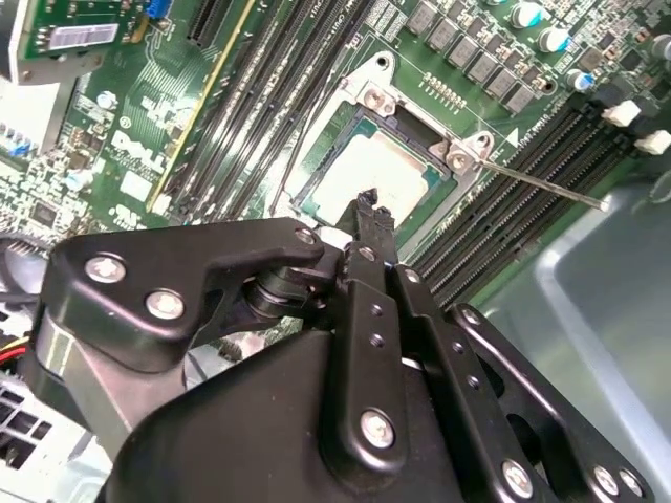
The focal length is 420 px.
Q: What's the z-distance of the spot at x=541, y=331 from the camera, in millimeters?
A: I'd estimate 183 millimeters.
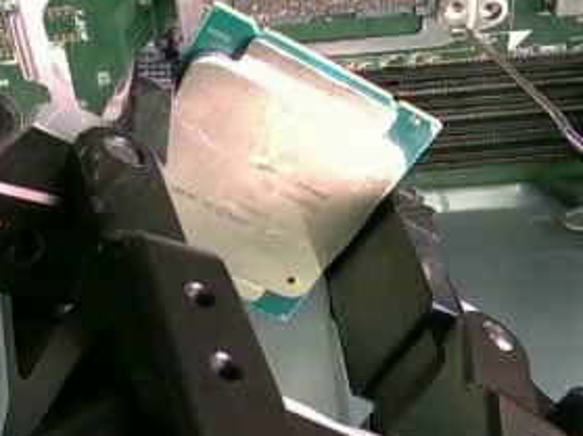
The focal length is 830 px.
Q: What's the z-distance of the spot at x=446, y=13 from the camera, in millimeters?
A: I'd estimate 247 millimeters.
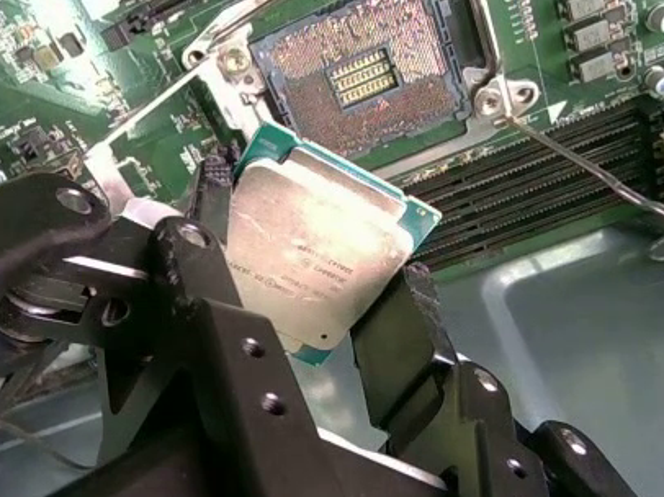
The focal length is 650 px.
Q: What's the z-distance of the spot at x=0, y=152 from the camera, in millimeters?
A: I'd estimate 221 millimeters.
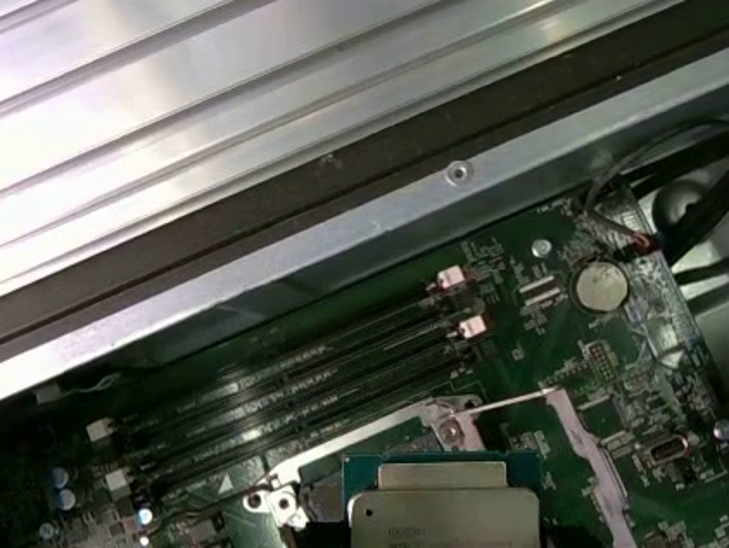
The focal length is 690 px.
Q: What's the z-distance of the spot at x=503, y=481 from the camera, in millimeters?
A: I'd estimate 149 millimeters.
